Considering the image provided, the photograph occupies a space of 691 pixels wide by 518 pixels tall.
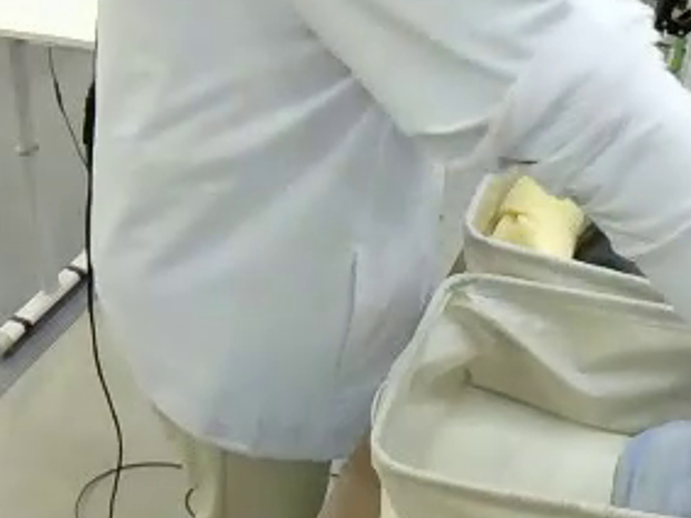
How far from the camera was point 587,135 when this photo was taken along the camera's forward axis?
0.448 m

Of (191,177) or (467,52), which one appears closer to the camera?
(467,52)

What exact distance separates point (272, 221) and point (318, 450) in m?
0.236

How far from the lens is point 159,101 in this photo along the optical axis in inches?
22.79

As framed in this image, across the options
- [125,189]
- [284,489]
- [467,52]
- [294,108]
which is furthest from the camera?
[284,489]

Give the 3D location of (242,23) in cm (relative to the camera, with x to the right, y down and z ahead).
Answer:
(-6.4, -14.5, 53.2)

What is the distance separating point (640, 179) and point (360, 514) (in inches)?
12.57

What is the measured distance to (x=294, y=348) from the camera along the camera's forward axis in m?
0.674

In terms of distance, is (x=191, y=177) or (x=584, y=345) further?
(x=584, y=345)

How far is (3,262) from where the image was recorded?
2323 mm

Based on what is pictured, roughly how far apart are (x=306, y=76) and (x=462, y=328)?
0.800ft

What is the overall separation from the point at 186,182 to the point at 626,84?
0.994 feet

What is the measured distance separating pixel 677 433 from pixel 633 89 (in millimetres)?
271

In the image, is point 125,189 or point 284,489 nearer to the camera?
point 125,189

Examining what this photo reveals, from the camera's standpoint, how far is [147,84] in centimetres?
57.9

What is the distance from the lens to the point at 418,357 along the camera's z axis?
0.623m

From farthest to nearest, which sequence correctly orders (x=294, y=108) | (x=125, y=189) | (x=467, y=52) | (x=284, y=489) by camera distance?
(x=284, y=489) > (x=125, y=189) > (x=294, y=108) > (x=467, y=52)

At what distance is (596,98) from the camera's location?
44.1 centimetres

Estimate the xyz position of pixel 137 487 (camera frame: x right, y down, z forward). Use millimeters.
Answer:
(-416, 445, 1682)

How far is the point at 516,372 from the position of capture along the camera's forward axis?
2.278 ft

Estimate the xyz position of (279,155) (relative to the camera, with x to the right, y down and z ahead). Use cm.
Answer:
(-4.4, -6.8, 58.1)

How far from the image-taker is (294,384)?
0.696 meters

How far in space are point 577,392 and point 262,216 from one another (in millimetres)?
281
